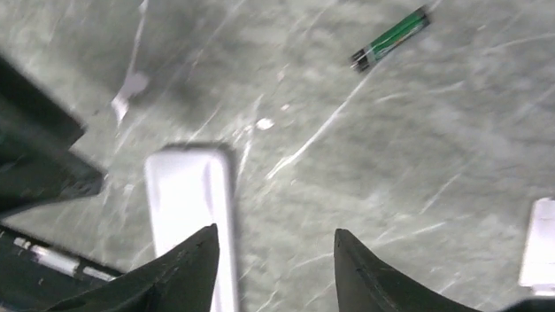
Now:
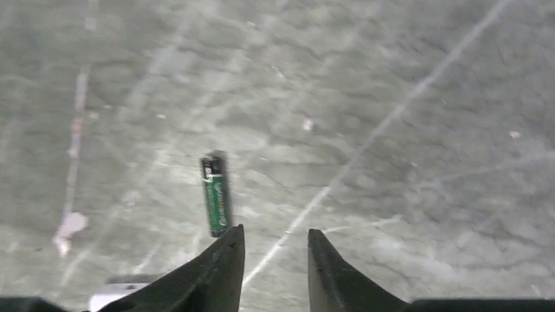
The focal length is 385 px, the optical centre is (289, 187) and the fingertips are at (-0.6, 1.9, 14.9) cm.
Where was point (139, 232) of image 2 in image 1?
[199, 95]
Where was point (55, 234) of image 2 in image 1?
[115, 95]
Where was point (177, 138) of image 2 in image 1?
out of view
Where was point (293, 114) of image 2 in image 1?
out of view
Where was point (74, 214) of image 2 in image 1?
[137, 73]
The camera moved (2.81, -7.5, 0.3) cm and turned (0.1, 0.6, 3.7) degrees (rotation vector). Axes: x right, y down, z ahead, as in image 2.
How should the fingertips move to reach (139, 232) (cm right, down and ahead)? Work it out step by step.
Same point in image 1: (199, 95)
Lens distortion: small
Without the rotation = (199, 95) rotated by (-0.1, -0.6, -3.7) degrees = (189, 102)
Parallax in y = 102 - 232 = -130 px
Pixels from centre = 102 - 187 = -85 px
Depth = (focal length * move down - pixels from centre * move ahead) / parallax = (385 * (-7.5) - (-85) * 0.3) / (-130) = (-2887.5 - (-25.5)) / (-130) = -2862 / (-130) = 22.0 cm
Right of the camera = (x - centre x) * depth / focal length = (139 - 289) * 22.0 / 385 = -8.6 cm
Down from the camera = (y - centre y) * depth / focal length = (232 - 187) * 22.0 / 385 = 2.6 cm
Offset = (right, down, depth) - fingertips = (-8.6, 2.6, 22.0) - (-0.6, 1.9, 14.9) = (-8.0, 0.7, 7.1) cm
Between the fingers? no
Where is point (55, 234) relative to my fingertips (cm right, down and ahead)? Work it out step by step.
Same point in image 1: (115, 95)
Lens distortion: small
Without the rotation = (115, 95) rotated by (-0.1, -0.6, -3.7) degrees = (105, 107)
Parallax in y = 107 - 234 = -127 px
Pixels from centre = 107 - 187 = -80 px
Depth = (focal length * move down - pixels from centre * move ahead) / parallax = (385 * (-7.5) - (-80) * 0.3) / (-127) = (-2887.5 - (-24)) / (-127) = -2863.5 / (-127) = 22.5 cm
Right of the camera ≈ -13.8 cm
Down from the camera ≈ 2.8 cm
Offset = (right, down, depth) - fingertips = (-13.8, 2.8, 22.5) - (-0.6, 1.9, 14.9) = (-13.2, 0.9, 7.6) cm
Between the fingers? no
